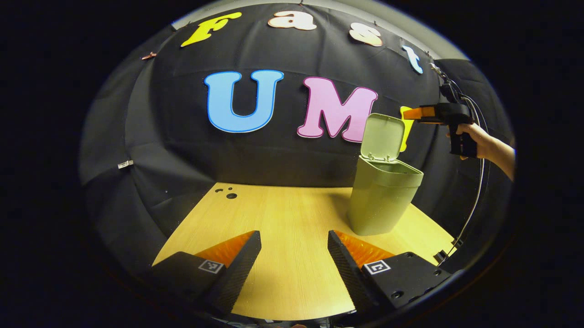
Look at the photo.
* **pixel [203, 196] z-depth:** 621 millimetres
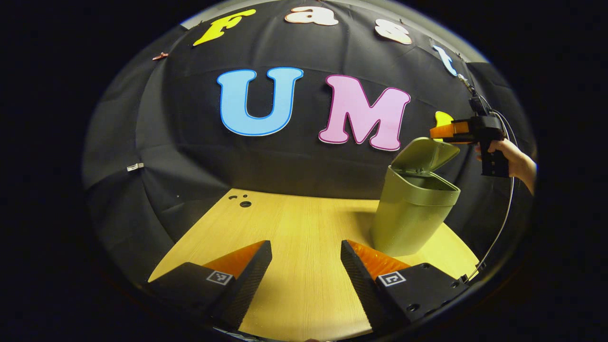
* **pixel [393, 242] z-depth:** 354 millimetres
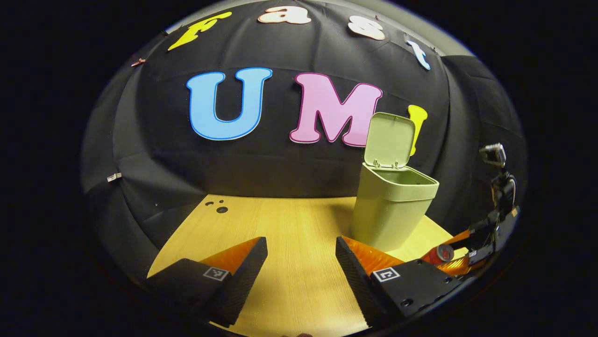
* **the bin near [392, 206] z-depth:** 301 millimetres
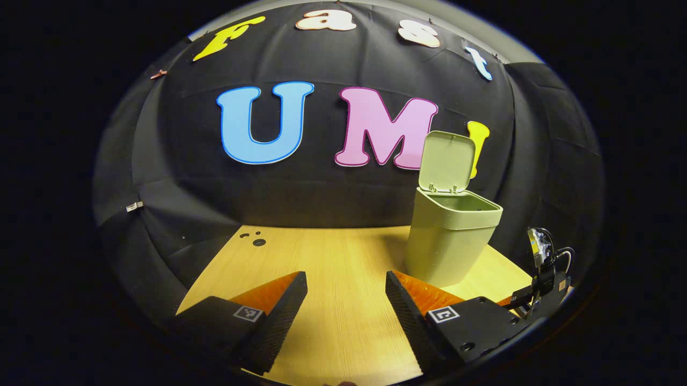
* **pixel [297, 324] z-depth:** 276 millimetres
